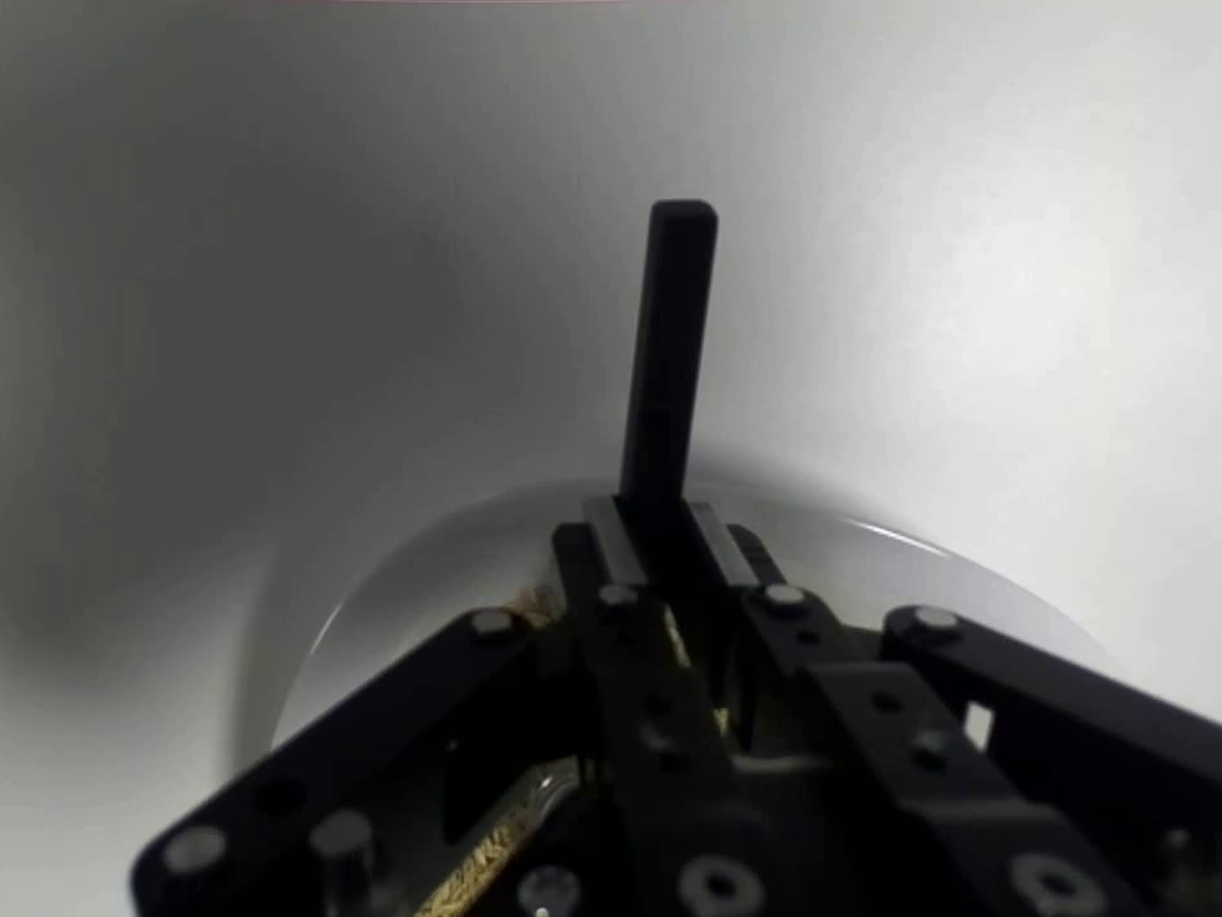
[INFO] the spoon measured length: 5.5 centimetres
[INFO] the spoon measured width: 1.1 centimetres
